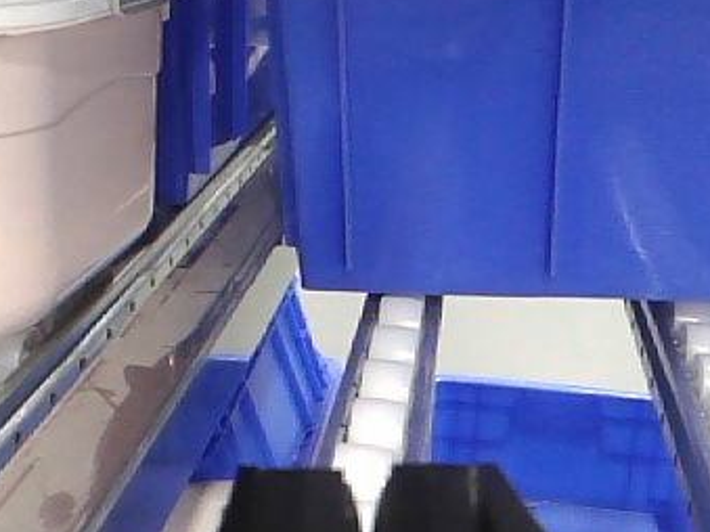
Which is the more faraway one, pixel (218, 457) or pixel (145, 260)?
pixel (218, 457)
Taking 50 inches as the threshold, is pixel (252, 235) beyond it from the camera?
no
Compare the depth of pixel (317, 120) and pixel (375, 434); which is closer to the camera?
pixel (375, 434)
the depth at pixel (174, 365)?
about 15.3 inches
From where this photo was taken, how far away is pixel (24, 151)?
about 15.7 inches
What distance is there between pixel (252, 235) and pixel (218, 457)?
about 17.0 inches
